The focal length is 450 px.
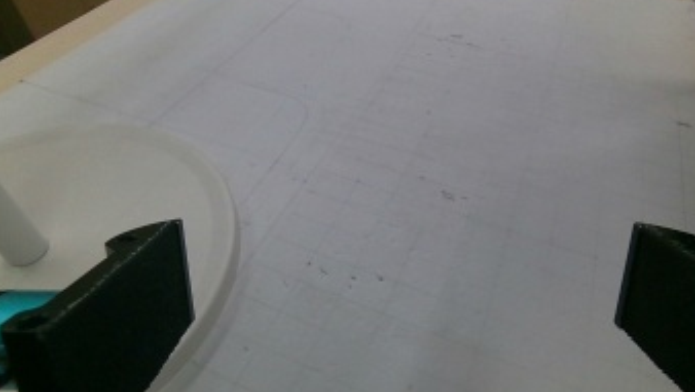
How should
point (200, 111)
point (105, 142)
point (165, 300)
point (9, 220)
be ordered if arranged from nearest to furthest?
point (165, 300) < point (9, 220) < point (105, 142) < point (200, 111)

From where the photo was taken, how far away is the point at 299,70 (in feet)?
1.217

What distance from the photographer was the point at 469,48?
0.401 m

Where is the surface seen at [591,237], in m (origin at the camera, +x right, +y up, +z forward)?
(0.142, -0.024, 0.255)

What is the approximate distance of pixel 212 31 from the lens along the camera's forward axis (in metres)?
0.415

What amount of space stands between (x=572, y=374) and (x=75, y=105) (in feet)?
1.205

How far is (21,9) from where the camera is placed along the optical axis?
131.9cm

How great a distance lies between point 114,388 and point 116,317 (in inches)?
0.43

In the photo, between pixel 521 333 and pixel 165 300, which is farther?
pixel 521 333

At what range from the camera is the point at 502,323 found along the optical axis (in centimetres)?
21.7

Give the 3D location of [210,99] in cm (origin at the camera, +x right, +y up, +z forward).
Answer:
(-10.3, 7.3, 34.3)

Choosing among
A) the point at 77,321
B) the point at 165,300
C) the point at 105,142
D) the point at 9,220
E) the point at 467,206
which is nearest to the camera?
the point at 77,321

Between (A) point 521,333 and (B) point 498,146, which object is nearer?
(A) point 521,333

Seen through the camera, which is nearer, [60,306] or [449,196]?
[60,306]

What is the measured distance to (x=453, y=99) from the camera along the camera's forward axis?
0.347 metres

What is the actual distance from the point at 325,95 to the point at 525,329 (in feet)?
0.730

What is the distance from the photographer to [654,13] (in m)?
0.456

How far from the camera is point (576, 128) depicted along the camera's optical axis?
1.065ft

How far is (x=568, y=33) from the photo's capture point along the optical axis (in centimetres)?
42.4

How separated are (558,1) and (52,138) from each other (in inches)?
18.96

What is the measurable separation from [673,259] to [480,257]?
0.575 ft

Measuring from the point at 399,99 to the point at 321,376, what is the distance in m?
0.221

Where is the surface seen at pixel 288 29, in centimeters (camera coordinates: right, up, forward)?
(-5.3, 15.3, 41.9)
